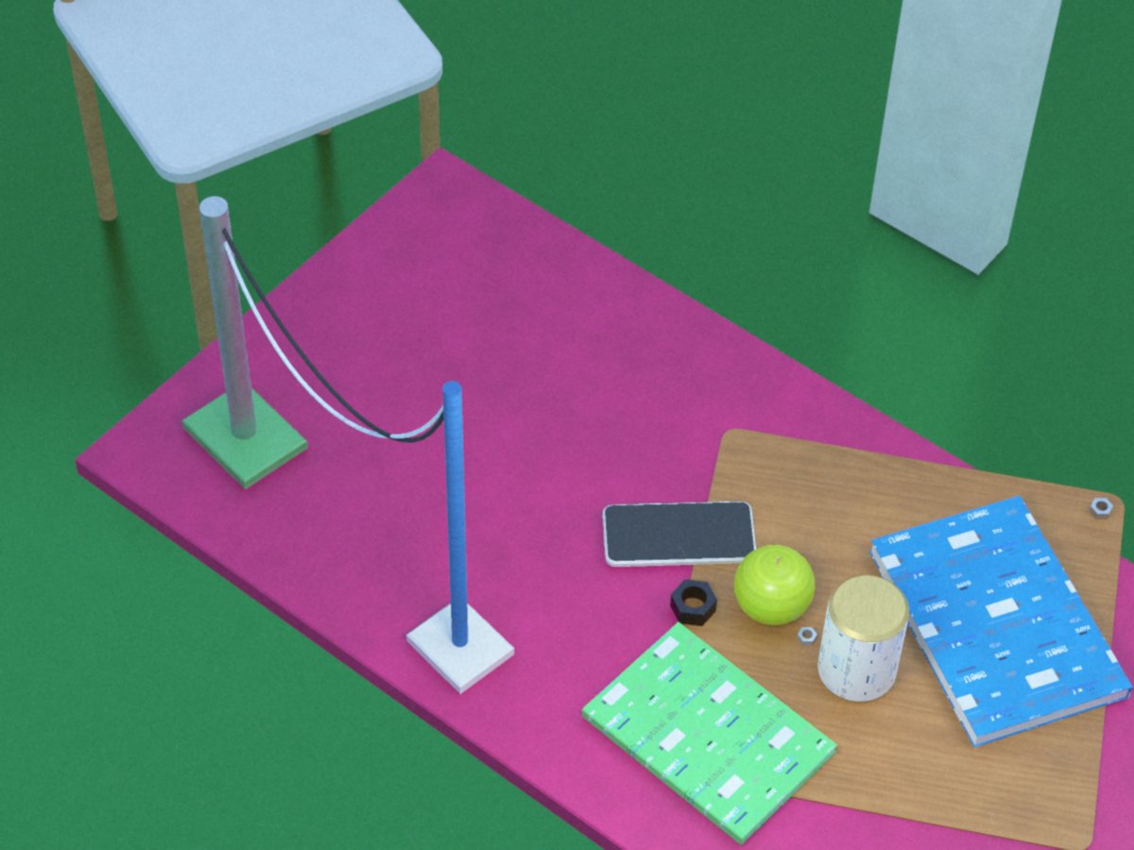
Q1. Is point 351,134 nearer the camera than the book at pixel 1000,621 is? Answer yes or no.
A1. no

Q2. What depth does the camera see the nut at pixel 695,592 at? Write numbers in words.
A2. two hundred forty-seven centimetres

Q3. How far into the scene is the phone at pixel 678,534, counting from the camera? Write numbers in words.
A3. two hundred fifty-one centimetres

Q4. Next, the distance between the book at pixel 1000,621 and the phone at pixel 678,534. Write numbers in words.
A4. thirty-two centimetres

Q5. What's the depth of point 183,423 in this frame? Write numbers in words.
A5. two hundred fifty-eight centimetres

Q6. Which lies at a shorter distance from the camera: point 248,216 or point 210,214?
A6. point 210,214

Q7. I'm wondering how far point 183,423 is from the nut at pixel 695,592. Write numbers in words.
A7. fifty-five centimetres

